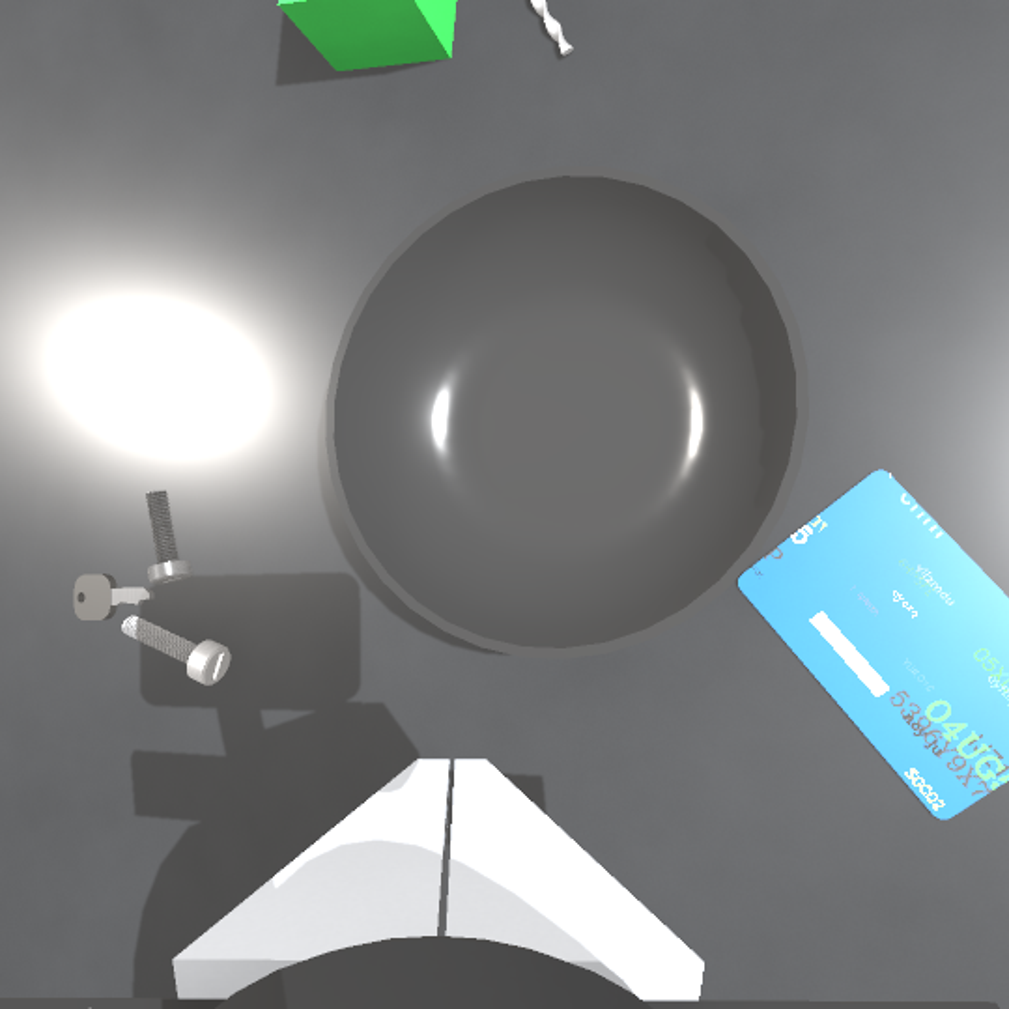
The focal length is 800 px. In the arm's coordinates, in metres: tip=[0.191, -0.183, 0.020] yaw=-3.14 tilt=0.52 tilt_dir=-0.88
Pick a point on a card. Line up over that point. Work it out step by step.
Card: at (920, 647)
Spot straight below the gripper: (585, 680)
Gap right in the image ≈ 0.096 m
Gap up in the image ≈ 0.016 m
Image right, in the arm's axes = (cos(yaw), sin(yaw)) = (cos(-3.14), sin(-3.14)) = (-1.000, -0.002)
Image up, in the arm's axes = (-sin(yaw), cos(yaw)) = (0.002, -1.000)
Move = gap right × image right + gap up × image up = 0.096 × (-1.000, -0.002) + 0.016 × (0.002, -1.000) = (-0.096, -0.016) m
Target = tip + move = (0.191, -0.183) + (-0.096, -0.016) = (0.095, -0.199) m
Distance to move = √((-0.096)² + (-0.016)²) = 0.097 m
Lined up before moving (within 0.02 m)? 0.097 ≥ 0.02, so no
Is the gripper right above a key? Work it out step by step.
Key: at (105, 596)
Spot straight below the gripper: (585, 680)
Gap right in the image ≈ -0.193 m
Gap up in the image ≈ 0.020 m
Image right, in the arm's axes = (cos(yaw), sin(yaw)) = (cos(-3.14), sin(-3.14)) = (-1.000, -0.002)
Image up, in the arm's axes = (-sin(yaw), cos(yaw)) = (0.002, -1.000)
Move = gap right × image right + gap up × image up = -0.193 × (-1.000, -0.002) + 0.020 × (0.002, -1.000) = (0.193, -0.020) m
Target = tip + move = (0.191, -0.183) + (0.193, -0.020) = (0.384, -0.203) m
Distance to move = √(0.193² + (-0.020)²) = 0.194 m
Lined up (within 0.02 m)? 0.194 ≥ 0.02, so no
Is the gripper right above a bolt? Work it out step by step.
Bolt: at (198, 658)
Spot straight below the gripper: (585, 680)
Gap right in the image ≈ -0.139 m
Gap up in the image ≈ 0.000 m
Image right, in the arm's axes = (cos(yaw), sin(yaw)) = (cos(-3.14), sin(-3.14)) = (-1.000, -0.002)
Image up, in the arm's axes = (-sin(yaw), cos(yaw)) = (0.002, -1.000)
Move = gap right × image right + gap up × image up = -0.139 × (-1.000, -0.002) + 0.000 × (0.002, -1.000) = (0.139, 0.000) m
Target = tip + move = (0.191, -0.183) + (0.139, 0.000) = (0.330, -0.183) m
Distance to move = √(0.139² + 0.000²) = 0.139 m
Lined up (within 0.02 m)? 0.139 ≥ 0.02, so no
